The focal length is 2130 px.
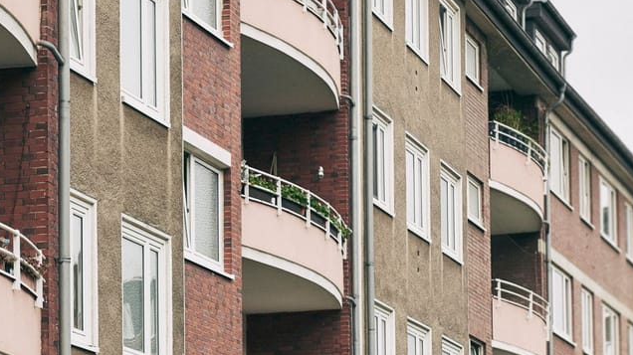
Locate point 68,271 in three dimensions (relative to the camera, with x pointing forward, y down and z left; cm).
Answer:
(2022, 90, 236)

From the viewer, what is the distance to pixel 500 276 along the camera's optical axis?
44143 mm

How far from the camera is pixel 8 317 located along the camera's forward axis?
745 inches

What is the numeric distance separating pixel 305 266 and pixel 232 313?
8.74 ft

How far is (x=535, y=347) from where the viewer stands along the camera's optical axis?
4163 centimetres

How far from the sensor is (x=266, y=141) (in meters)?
31.7

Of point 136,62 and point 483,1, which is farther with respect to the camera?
point 483,1

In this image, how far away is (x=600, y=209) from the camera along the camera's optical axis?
52183mm

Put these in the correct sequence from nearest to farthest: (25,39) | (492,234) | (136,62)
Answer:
(25,39)
(136,62)
(492,234)

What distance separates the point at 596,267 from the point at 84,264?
102 ft

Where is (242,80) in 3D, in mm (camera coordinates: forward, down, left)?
(29709, -1360, 1032)

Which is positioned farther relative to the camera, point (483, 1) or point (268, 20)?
point (483, 1)

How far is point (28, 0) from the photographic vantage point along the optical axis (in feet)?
65.1

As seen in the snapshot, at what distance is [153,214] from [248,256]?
4.09 meters

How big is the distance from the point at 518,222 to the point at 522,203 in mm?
1723

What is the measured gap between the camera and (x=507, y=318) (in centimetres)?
4023

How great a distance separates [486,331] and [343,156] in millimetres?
8933

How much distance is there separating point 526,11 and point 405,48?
41.6ft

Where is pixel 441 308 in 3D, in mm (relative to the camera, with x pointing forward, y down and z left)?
(36048, 2203, -2090)

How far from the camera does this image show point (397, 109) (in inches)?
1352

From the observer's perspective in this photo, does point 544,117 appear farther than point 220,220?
Yes

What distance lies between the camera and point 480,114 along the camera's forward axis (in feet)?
131

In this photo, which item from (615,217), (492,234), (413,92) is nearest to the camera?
(413,92)
